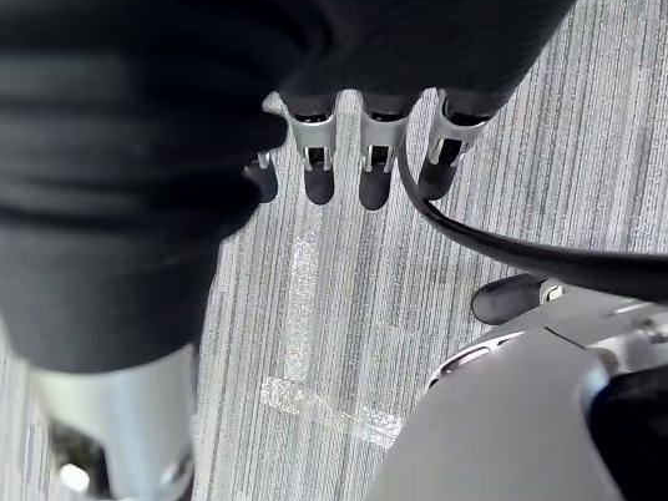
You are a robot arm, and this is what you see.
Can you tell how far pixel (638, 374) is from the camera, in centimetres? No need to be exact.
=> Approximately 7 centimetres.
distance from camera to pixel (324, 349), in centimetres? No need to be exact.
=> Approximately 62 centimetres.
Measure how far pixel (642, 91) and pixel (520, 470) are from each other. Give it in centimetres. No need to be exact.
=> Approximately 64 centimetres.
